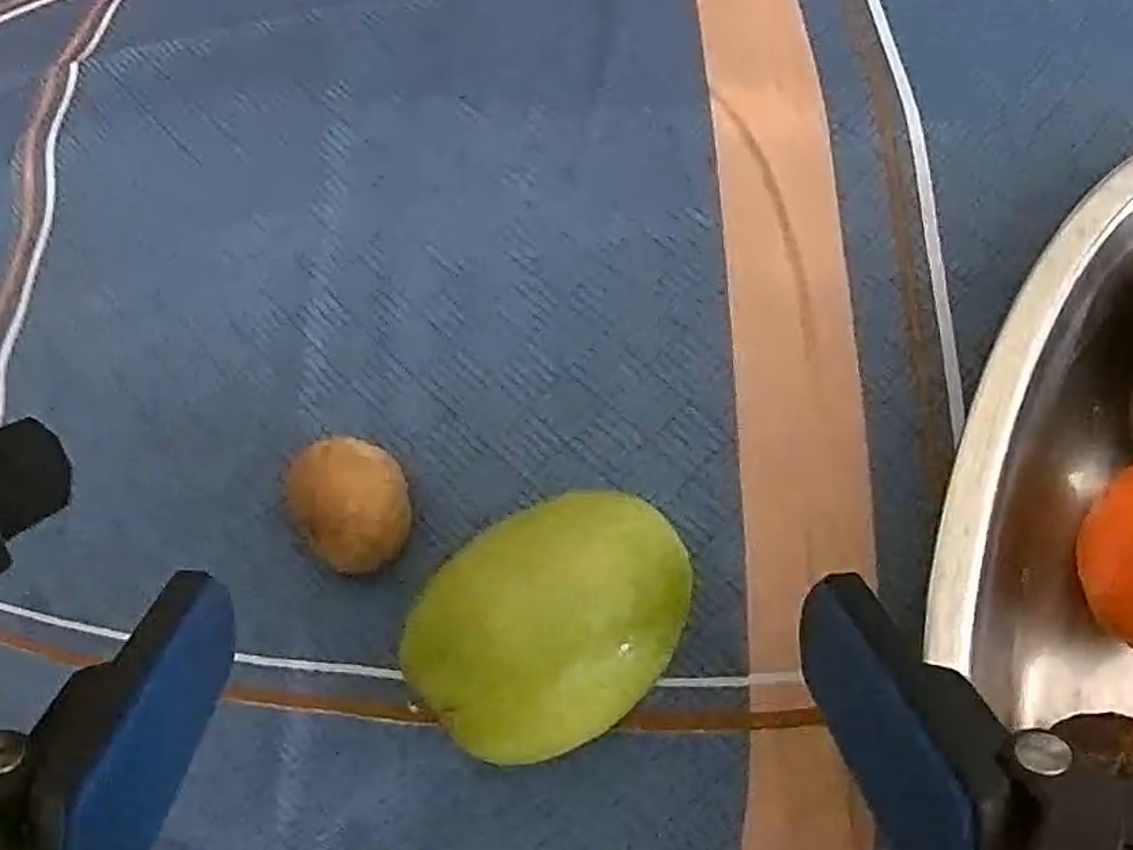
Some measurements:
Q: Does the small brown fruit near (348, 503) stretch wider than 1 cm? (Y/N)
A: Y
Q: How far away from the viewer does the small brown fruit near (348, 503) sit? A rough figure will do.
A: 15 cm
